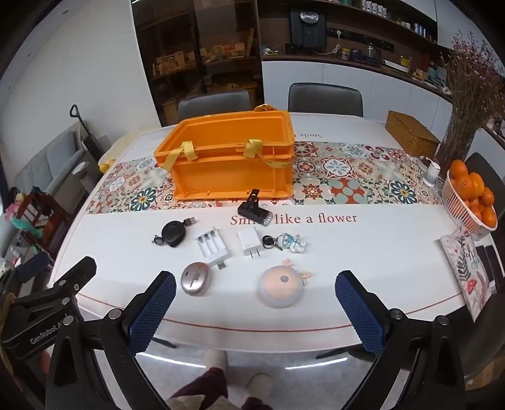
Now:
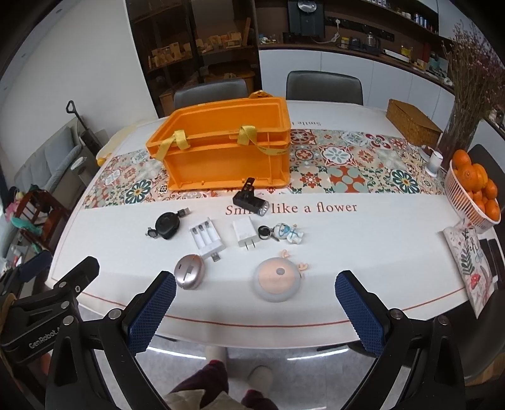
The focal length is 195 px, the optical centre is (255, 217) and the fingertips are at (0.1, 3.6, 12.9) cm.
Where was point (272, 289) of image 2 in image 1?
[276, 296]
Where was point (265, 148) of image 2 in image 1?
[270, 161]
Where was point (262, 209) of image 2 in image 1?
[266, 220]
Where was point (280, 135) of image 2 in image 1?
[284, 149]
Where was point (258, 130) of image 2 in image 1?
[264, 144]
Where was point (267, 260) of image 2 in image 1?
[272, 268]
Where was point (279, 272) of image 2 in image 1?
[283, 279]
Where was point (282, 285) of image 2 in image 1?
[285, 292]
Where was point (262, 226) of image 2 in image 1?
[266, 236]
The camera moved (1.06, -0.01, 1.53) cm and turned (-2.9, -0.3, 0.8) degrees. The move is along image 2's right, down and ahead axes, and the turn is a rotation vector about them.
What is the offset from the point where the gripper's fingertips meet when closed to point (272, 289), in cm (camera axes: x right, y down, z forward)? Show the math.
Match in image 1: (276, 296)
Lens distortion: small
Without the rotation = (276, 296) rotated by (2.9, 0.3, -0.8) degrees = (278, 284)
Shift in x = 278 - 272 = 6 px, too small to triangulate
Depth ≈ 26.6 cm
Right of the camera ≈ 2.4 cm
Down from the camera ≈ 10.4 cm
From the fingertips = (right, down, depth) - fingertips = (2.4, 10.4, 26.6) - (0.1, 3.6, 12.9) = (2.3, 6.8, 13.7) cm
Would closing now pinch that exact spot? no
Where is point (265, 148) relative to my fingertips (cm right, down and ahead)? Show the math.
Match in image 1: (270, 161)
Lens distortion: small
Without the rotation = (270, 161) rotated by (2.9, 0.3, -0.8) degrees = (270, 150)
Shift in x = 270 - 265 = 5 px, too small to triangulate
Depth ≈ 32.2 cm
Right of the camera ≈ 1.7 cm
Down from the camera ≈ -11.9 cm
From the fingertips = (right, down, depth) - fingertips = (1.7, -11.9, 32.2) - (0.1, 3.6, 12.9) = (1.6, -15.5, 19.3) cm
Would closing now pinch that exact spot? no
